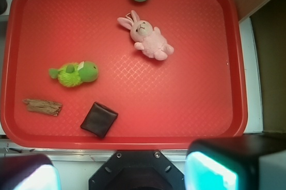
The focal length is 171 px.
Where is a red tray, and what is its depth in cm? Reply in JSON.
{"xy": [121, 137], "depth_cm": 27.4}
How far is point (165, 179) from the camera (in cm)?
24.7
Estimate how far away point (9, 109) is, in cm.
27.3
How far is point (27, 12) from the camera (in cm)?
29.4
